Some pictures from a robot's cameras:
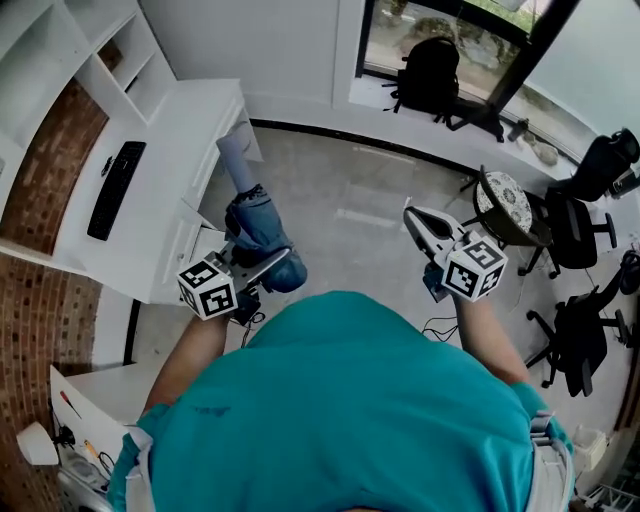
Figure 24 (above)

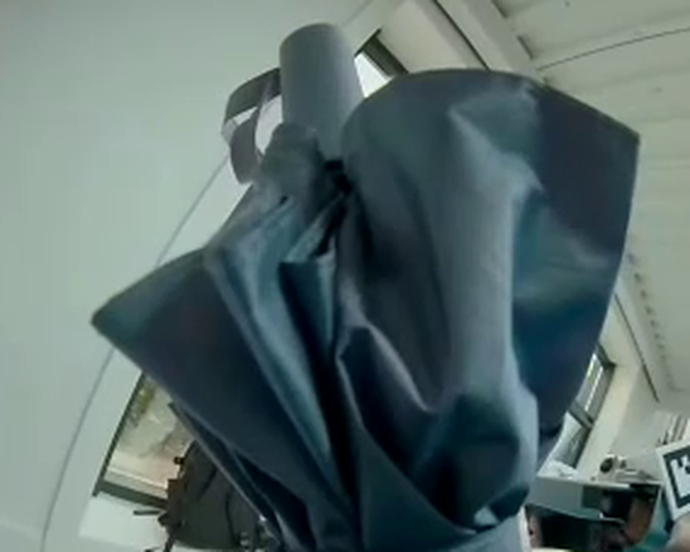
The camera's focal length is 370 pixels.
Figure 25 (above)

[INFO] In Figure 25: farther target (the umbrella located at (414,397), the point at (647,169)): point at (647,169)
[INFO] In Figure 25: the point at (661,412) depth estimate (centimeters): 265.1
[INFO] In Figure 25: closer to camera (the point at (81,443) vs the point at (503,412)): point at (503,412)
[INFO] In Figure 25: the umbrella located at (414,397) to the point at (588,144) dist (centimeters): 6.4
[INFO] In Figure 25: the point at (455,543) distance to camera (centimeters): 5.7
